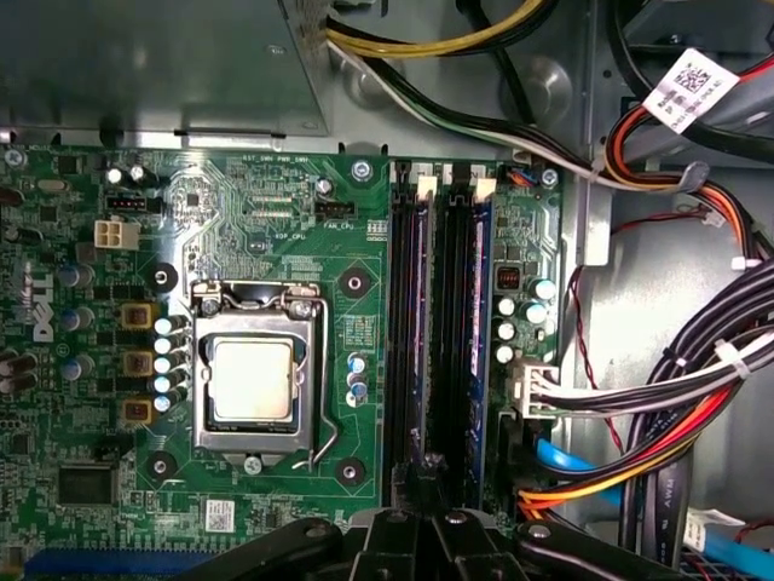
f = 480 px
The true width of the white tag at [697, 81] is 13 millimetres.
Along the camera's viewing axis, the white tag at [697, 81] is 111 millimetres out.
